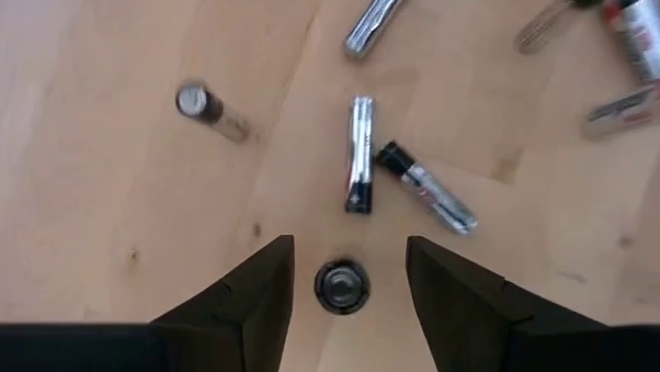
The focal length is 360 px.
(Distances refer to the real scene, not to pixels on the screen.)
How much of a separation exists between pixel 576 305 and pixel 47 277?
207 mm

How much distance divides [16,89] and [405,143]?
6.37 inches

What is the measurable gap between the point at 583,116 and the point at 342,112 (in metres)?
0.092

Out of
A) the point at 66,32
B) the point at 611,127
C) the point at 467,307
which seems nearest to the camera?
the point at 467,307

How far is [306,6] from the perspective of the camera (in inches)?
5.60

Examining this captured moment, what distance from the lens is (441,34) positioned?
14.0 centimetres

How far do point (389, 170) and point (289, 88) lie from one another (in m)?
0.051

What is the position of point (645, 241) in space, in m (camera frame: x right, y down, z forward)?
(0.118, 0.021, 0.133)

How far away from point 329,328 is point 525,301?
86 millimetres

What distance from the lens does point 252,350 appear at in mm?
61

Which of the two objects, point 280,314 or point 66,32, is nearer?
point 280,314

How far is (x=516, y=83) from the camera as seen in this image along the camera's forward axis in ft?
0.451

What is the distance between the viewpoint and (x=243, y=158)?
0.140 meters

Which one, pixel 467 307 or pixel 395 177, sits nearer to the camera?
pixel 467 307

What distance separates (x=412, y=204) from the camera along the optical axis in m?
0.137

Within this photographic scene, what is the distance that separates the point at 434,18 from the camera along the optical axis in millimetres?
140

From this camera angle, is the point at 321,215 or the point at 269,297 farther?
the point at 321,215

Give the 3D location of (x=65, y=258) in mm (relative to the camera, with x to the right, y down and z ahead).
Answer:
(-108, 29, 141)

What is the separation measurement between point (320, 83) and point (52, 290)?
13.7 centimetres

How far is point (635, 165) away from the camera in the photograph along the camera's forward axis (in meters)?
0.134

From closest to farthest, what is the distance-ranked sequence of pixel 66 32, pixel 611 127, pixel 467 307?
pixel 467 307 → pixel 611 127 → pixel 66 32

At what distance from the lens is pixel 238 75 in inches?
5.59

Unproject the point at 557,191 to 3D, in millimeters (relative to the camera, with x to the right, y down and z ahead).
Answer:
(86, 2, 135)
